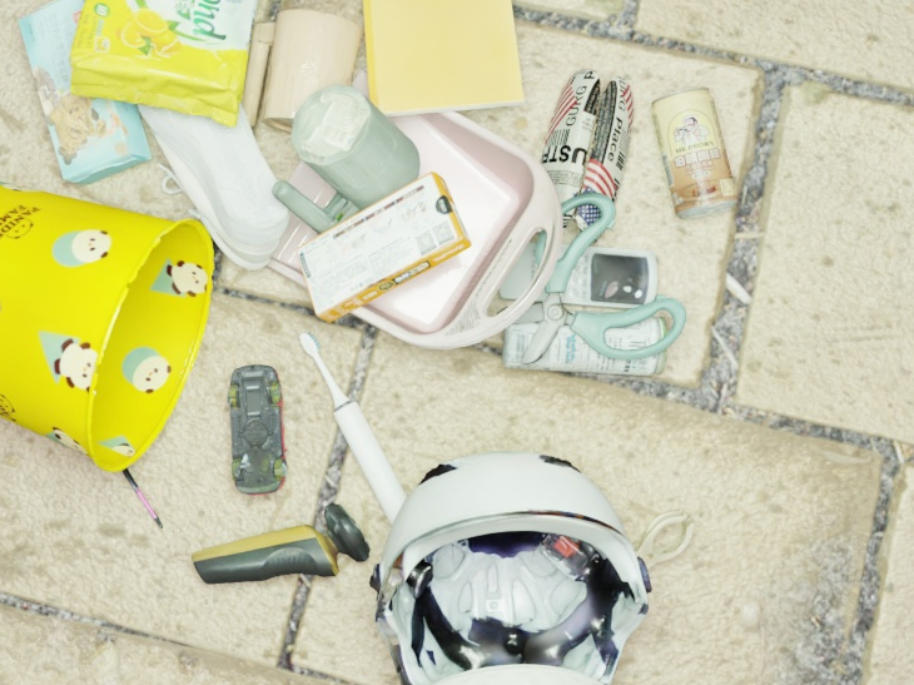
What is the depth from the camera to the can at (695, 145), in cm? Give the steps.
Edge pixels: (679, 92), (710, 214)
Actual size parallel to the image plane ≈ 11.9 cm
Size in pixels = √((710 - 679)² + (214 - 92)²) = 126 px
Focal length ≈ 1150 px
Depth = focal length × actual size / size in pixels = 1150 × 11.9 / 126 = 108.6 cm
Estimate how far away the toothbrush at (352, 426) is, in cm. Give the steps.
Edge pixels: (304, 332), (399, 512)
Actual size parallel to the image plane ≈ 19.2 cm
Size in pixels = √((399 - 304)² + (512 - 332)²) = 204 px
Depth = focal length × actual size / size in pixels = 1150 × 19.2 / 204 = 108.2 cm
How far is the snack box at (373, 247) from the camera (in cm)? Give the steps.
Edge pixels: (306, 287), (453, 208)
Actual size parallel to the image plane ≈ 15.0 cm
Size in pixels = √((453 - 306)² + (287 - 208)²) = 167 px
Depth = focal length × actual size / size in pixels = 1150 × 15.0 / 167 = 103.3 cm
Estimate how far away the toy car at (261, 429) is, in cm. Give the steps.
Edge pixels: (254, 365), (260, 494)
Actual size parallel to the image plane ≈ 12.2 cm
Size in pixels = √((260 - 254)² + (494 - 365)²) = 129 px
Depth = focal length × actual size / size in pixels = 1150 × 12.2 / 129 = 108.8 cm
